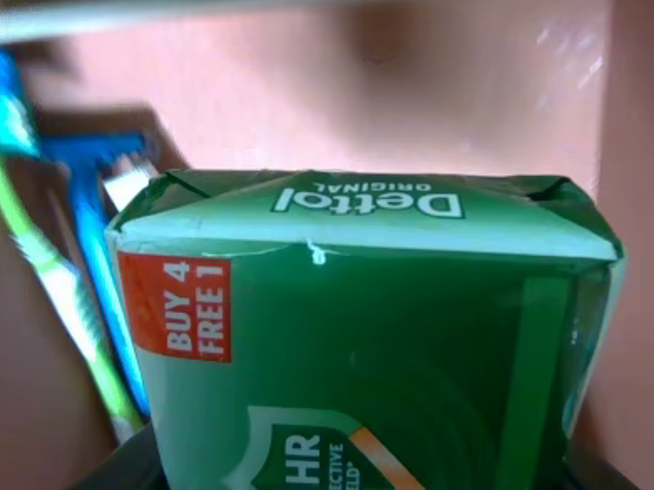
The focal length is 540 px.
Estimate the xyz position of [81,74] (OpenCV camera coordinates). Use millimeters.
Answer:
(-78, -55, 176)

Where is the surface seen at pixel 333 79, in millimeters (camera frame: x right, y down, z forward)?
(2, -52, 169)

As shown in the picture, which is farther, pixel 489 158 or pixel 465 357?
pixel 489 158

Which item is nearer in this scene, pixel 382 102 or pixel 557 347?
pixel 557 347

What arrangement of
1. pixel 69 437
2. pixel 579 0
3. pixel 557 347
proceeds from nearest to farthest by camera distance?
pixel 557 347 < pixel 579 0 < pixel 69 437

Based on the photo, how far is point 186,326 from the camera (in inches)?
2.23

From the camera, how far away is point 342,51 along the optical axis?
0.544 feet

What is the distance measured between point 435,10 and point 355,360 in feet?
0.441

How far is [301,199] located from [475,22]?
0.406 ft

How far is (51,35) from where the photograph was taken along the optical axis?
0.172 meters

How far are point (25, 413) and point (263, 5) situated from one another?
14.6 cm

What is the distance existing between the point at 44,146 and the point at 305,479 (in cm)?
15.5

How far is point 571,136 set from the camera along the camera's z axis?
168 mm

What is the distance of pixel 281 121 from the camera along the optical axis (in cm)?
17.6

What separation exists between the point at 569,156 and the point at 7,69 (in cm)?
16.8

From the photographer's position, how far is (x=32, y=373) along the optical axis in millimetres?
180

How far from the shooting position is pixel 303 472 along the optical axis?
0.061 meters

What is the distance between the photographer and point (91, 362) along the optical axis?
0.663ft

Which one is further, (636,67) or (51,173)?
(51,173)

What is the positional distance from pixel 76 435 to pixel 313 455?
0.558ft

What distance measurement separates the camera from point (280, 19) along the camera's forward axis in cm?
16.4

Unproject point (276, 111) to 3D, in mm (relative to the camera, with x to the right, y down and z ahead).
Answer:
(-16, -43, 175)

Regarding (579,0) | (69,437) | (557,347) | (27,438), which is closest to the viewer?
(557,347)
